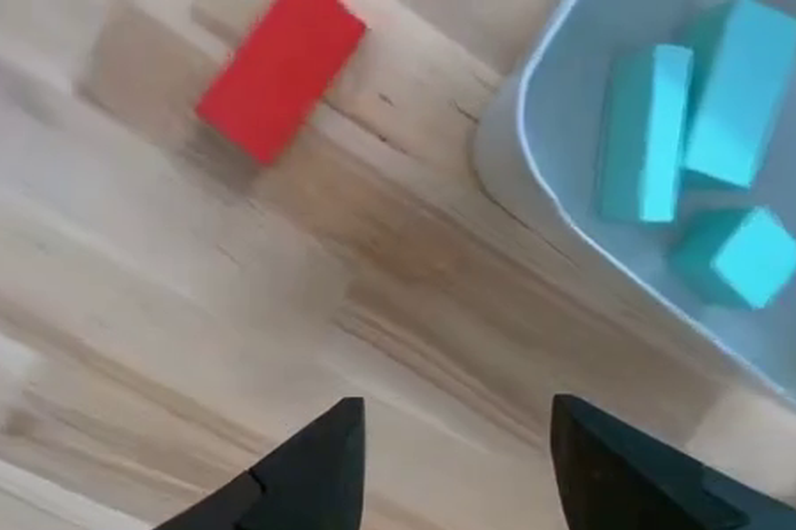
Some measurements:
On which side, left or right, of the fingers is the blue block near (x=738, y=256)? right
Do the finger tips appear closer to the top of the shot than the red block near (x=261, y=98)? no
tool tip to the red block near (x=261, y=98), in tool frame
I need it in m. 0.062 to the left; 0.058 up; 0.114 forward
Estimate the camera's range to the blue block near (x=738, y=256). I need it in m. 0.214
